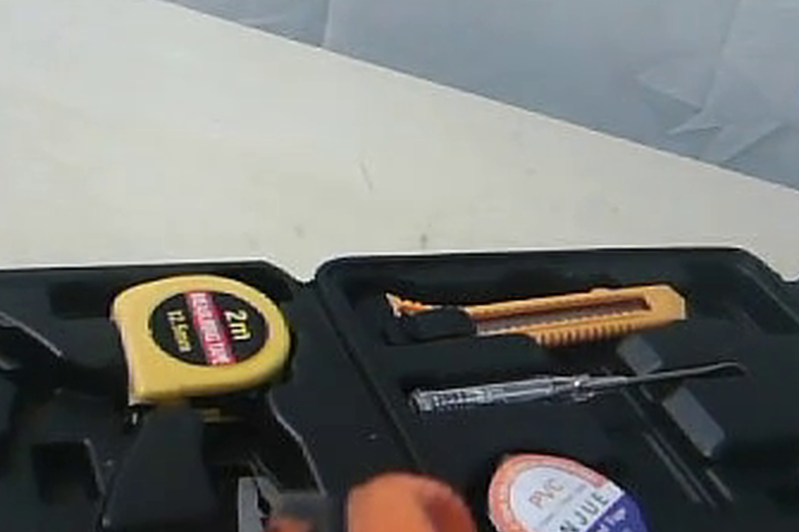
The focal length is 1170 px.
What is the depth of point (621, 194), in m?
0.621
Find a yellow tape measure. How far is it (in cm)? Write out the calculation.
Location: (203, 335)
Endpoints: (121, 346), (284, 322)
Apparent size = sqrt((284 - 121)^2 + (346 - 322)^2) = 165 px
Actual size ≈ 5.4 cm
Depth = focal length * actual size / apparent size = 1170 * 5.4 / 165 = 38.3 cm
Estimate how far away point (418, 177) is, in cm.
58.8
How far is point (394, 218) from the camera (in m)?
0.547
